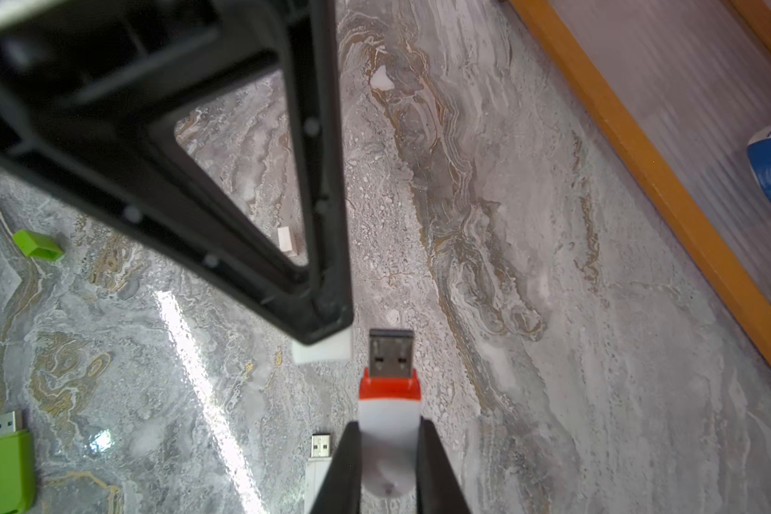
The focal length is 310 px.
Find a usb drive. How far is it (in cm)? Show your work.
Location: (390, 398)
Edge pixels: (358, 412), (420, 414)
Span in the image = sqrt((420 - 358)**2 + (414 - 412)**2) = 62 px
Actual span ~ 1.7 cm
Distance = focal length * actual span / span in the image = 310 * 1.7 / 62 = 8.5 cm
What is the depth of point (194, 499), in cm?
19.4
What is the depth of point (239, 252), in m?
0.069
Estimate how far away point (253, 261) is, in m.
0.071
